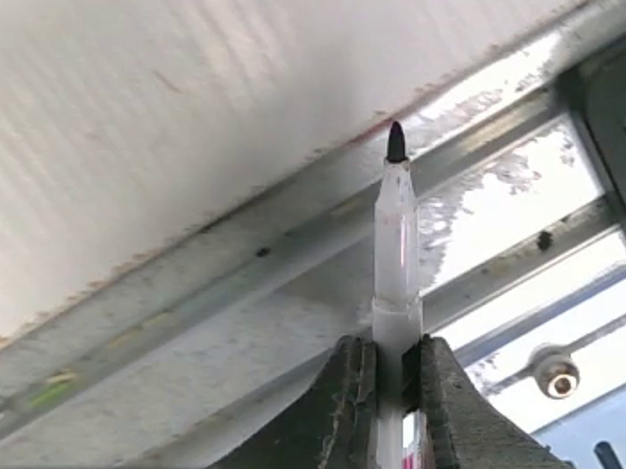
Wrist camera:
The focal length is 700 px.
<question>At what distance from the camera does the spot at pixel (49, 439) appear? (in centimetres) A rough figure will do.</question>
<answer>Measured from the camera, the spot at pixel (49, 439) is 17 centimeters away.</answer>
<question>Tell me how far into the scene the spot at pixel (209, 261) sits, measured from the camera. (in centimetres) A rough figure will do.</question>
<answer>In camera coordinates, the spot at pixel (209, 261) has a depth of 16 centimeters.</answer>
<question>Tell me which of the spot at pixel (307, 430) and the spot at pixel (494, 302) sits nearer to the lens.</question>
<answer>The nearer to the camera, of the spot at pixel (307, 430) and the spot at pixel (494, 302), is the spot at pixel (307, 430).</answer>
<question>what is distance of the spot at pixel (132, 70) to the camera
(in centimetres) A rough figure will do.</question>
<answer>In this image, the depth of the spot at pixel (132, 70) is roughly 14 centimeters.</answer>
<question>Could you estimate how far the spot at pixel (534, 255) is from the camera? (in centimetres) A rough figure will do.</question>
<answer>The range from the camera to the spot at pixel (534, 255) is 16 centimeters.</answer>
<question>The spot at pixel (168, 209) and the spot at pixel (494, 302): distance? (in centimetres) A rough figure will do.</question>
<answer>The real-world distance between the spot at pixel (168, 209) and the spot at pixel (494, 302) is approximately 8 centimeters.</answer>
